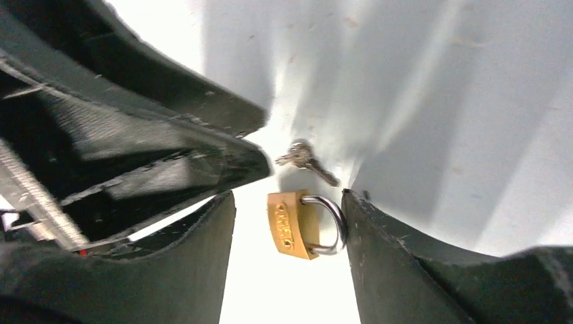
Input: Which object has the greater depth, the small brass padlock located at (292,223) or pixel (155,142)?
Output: the small brass padlock located at (292,223)
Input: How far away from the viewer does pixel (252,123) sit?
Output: 6.8 inches
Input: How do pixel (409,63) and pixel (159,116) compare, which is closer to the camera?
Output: pixel (159,116)
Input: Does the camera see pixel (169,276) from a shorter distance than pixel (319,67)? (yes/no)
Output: yes
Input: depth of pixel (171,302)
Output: 2.8 inches
